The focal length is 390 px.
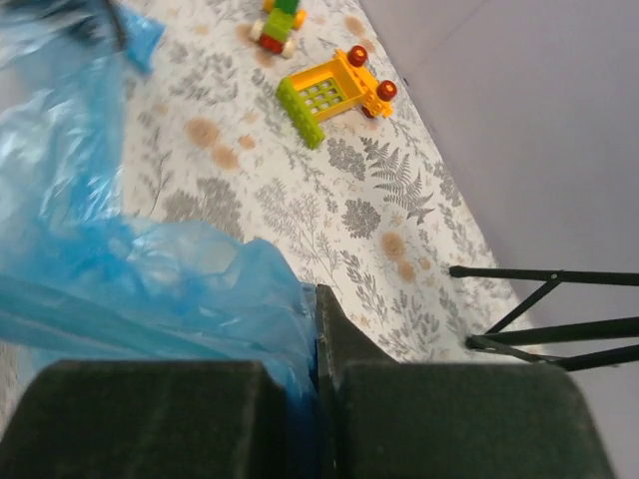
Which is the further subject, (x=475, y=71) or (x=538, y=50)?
(x=475, y=71)

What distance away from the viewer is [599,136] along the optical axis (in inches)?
18.89

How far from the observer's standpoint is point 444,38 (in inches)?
23.22

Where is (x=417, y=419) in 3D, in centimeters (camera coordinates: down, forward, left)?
(1.4, 3.1, -0.8)

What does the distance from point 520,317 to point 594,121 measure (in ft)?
1.00

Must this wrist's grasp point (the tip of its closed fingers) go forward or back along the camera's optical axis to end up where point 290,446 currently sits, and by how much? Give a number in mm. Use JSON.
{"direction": "back", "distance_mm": 90}

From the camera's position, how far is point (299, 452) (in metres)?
0.06

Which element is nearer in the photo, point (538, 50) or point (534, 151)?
point (538, 50)

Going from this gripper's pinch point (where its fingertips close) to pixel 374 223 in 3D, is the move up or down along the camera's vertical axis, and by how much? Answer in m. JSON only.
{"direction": "up", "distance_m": 0.048}

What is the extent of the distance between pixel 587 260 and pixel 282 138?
17.79 inches

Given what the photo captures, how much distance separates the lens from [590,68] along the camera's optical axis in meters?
0.47

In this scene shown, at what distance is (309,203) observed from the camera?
1.665 ft

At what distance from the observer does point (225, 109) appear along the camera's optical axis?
496 millimetres

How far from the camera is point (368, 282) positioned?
0.51m

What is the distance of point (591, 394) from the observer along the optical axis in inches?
23.42

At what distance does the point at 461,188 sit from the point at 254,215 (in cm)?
36.7

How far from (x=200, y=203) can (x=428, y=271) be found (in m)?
0.33

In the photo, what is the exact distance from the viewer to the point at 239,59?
0.53 m

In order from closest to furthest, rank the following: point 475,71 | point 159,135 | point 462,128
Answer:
point 159,135 < point 475,71 < point 462,128

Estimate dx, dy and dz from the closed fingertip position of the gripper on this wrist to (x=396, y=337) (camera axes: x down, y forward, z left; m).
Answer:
(0.101, 0.354, -0.100)

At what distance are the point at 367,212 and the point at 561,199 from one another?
26.8 centimetres

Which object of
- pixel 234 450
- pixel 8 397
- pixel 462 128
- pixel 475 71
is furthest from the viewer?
pixel 462 128

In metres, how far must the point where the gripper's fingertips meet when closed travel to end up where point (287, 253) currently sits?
0.32

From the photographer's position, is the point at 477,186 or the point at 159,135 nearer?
the point at 159,135

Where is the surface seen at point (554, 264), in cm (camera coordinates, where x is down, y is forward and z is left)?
(3.1, 57.4, -34.7)

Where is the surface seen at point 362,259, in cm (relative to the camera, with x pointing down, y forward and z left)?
(2.1, 51.8, -5.7)

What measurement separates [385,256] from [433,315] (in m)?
0.11
